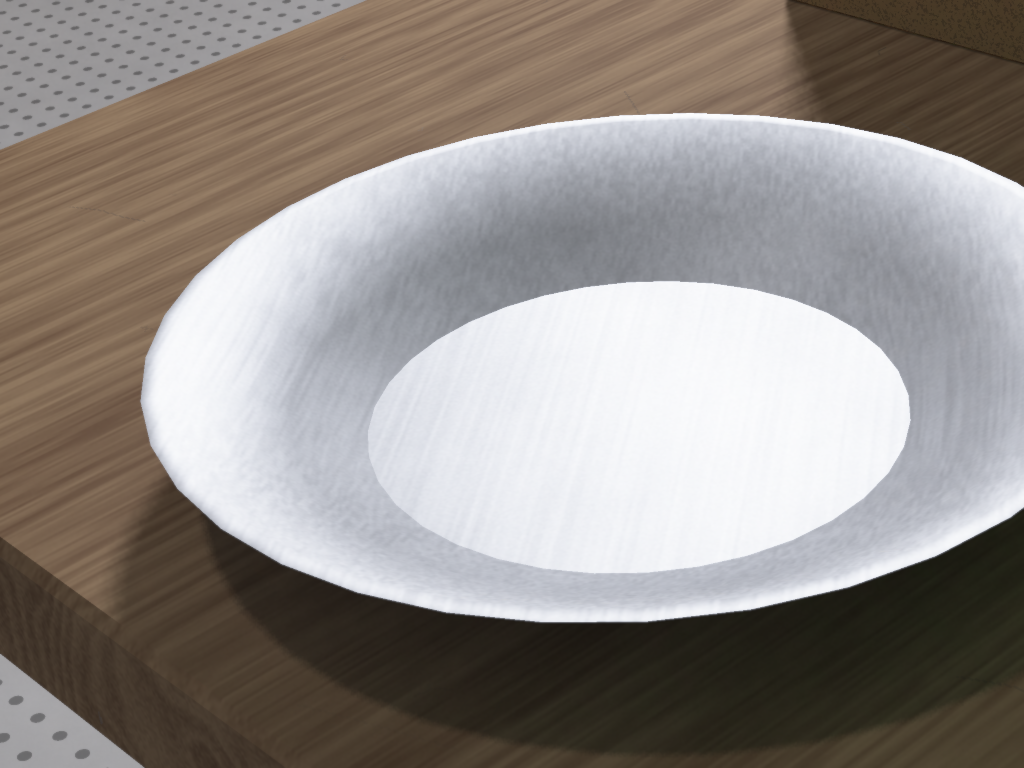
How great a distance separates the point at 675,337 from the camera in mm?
434

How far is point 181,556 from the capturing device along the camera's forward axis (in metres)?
0.395

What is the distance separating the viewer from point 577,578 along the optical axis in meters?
0.369

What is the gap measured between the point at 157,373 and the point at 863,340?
12.6 cm

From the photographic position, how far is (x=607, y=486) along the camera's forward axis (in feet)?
1.293

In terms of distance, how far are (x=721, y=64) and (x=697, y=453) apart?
169 mm

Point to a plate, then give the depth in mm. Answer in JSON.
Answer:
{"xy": [610, 369], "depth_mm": 426}

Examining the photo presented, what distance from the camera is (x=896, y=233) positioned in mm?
441

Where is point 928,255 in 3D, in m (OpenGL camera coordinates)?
(0.076, 0.024, -0.434)

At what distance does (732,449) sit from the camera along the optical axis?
0.400 meters

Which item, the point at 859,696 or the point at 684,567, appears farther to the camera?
the point at 684,567

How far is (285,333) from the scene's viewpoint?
42.8 centimetres

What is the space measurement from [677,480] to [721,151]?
0.313 feet

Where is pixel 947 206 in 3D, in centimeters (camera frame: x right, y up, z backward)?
(8.1, 3.3, -43.8)

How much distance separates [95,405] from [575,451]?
3.75 inches

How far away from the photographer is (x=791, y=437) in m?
0.402

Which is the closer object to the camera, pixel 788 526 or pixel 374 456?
pixel 788 526

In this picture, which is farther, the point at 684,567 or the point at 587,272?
the point at 587,272
